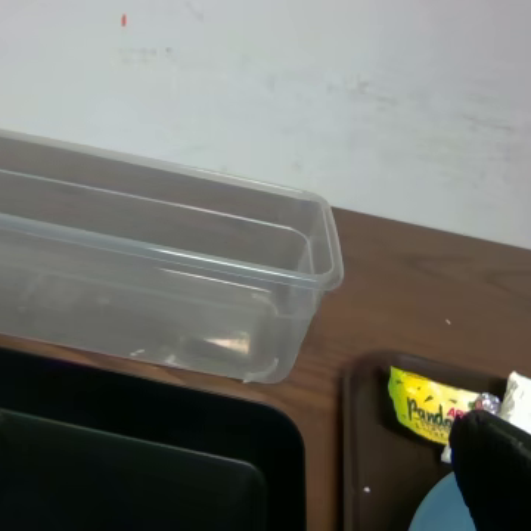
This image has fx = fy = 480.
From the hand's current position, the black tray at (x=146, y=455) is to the left.
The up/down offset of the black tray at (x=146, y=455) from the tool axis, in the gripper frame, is 14 centimetres down.
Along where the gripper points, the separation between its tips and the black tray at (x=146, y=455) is 12 centimetres.
